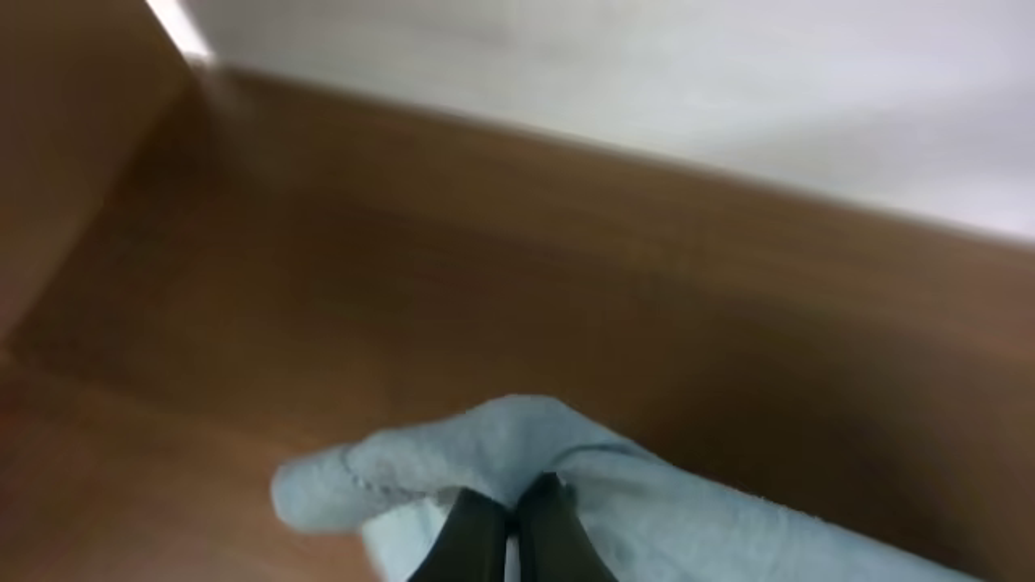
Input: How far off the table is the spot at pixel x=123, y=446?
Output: 0 millimetres
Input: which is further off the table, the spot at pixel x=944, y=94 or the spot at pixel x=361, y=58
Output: The spot at pixel x=944, y=94
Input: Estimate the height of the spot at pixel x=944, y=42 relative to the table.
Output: 210 millimetres
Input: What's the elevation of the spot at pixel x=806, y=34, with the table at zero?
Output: 194 millimetres
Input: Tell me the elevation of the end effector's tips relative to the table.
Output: 401 millimetres
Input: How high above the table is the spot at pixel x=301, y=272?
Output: 0 millimetres
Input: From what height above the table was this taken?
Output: 501 millimetres
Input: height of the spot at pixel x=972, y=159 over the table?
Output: 101 millimetres
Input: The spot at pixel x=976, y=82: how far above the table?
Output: 182 millimetres
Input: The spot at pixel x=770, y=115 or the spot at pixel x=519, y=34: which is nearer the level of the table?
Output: The spot at pixel x=770, y=115
